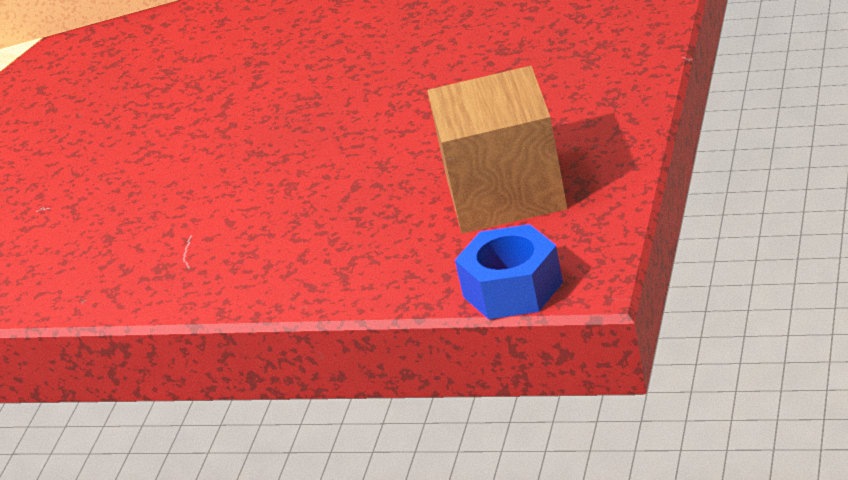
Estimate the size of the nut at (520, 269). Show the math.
Real size ≈ 2.9 cm
Endpoints: (459, 279), (559, 264)
Size in the image = sqrt((559 - 459)^2 + (279 - 264)^2) = 101 px
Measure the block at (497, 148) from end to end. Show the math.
Real size ≈ 4.6 cm
Endpoints: (481, 77), (515, 220)
Size in the image = sqrt((515 - 481)^2 + (220 - 77)^2) = 147 px
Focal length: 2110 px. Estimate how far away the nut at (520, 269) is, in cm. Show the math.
Depth = focal length * real size / size in the image = 2110 * 2.9 / 101 = 60.6 cm
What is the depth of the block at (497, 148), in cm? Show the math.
Depth = focal length * real size / size in the image = 2110 * 4.6 / 147 = 66.0 cm
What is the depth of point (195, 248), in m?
0.667
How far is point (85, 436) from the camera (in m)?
1.907
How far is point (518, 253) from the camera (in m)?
0.617
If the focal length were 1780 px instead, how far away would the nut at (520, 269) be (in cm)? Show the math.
Depth = focal length * real size / size in the image = 1780 * 2.9 / 101 = 51.1 cm
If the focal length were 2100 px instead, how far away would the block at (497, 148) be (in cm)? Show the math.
Depth = focal length * real size / size in the image = 2100 * 4.6 / 147 = 65.7 cm
